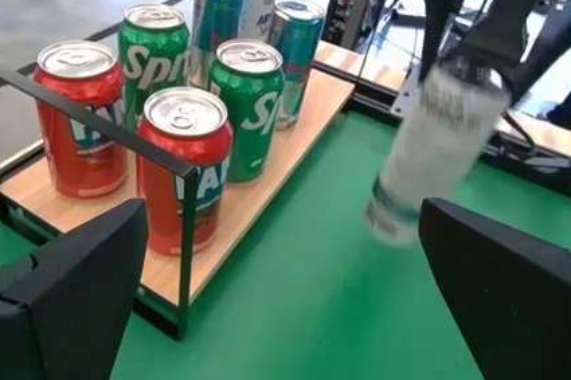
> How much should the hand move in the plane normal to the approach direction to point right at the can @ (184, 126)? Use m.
0.049 m to the left / 0.031 m down
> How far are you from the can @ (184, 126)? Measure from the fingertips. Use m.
0.181 m
